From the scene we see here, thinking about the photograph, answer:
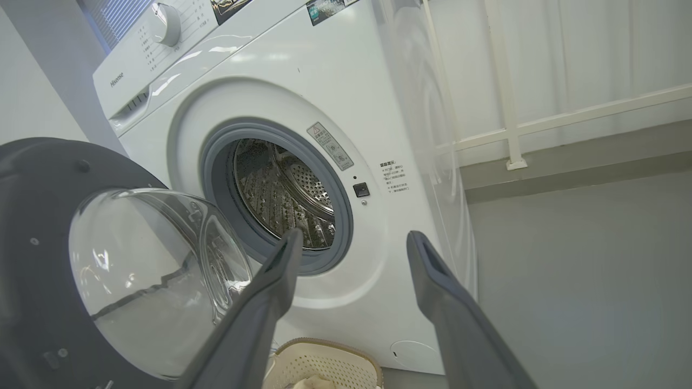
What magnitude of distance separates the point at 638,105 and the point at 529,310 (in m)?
0.79

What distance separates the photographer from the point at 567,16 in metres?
0.81

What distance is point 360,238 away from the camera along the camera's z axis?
455 millimetres

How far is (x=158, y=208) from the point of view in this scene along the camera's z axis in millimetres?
353

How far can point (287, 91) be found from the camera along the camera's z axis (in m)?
0.37

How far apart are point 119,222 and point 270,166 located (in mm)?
448

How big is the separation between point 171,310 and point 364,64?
36.1cm

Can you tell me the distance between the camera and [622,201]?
0.79 metres

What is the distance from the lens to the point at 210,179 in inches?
20.50

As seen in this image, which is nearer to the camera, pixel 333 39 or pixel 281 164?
pixel 333 39

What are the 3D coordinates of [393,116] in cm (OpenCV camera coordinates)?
(5.7, -9.0, 31.7)

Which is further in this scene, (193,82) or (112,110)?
(112,110)

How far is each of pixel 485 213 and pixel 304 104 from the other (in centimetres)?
87.5

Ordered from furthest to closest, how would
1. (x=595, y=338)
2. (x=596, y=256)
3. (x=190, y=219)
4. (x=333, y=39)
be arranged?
(x=596, y=256)
(x=595, y=338)
(x=190, y=219)
(x=333, y=39)

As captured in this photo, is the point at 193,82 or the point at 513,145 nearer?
the point at 193,82

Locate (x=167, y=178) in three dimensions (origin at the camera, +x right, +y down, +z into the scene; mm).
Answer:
(-359, -29, 535)

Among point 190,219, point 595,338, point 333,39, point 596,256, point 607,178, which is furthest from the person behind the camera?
point 607,178

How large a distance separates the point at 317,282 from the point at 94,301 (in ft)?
1.23

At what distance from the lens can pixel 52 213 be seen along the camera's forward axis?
0.814ft

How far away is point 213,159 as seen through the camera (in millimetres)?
489

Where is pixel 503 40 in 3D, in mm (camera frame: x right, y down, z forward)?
(518, -499, 859)

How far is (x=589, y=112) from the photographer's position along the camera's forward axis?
874 mm

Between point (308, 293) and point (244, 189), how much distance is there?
0.28 m
